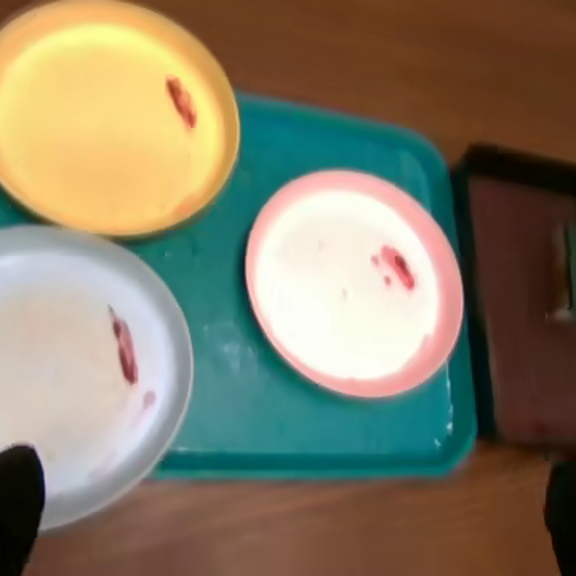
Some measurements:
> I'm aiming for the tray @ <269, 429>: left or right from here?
left
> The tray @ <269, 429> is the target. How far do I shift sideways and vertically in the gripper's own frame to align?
1.8 centimeters left; 18.0 centimeters down
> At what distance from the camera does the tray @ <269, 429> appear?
37.0 centimeters
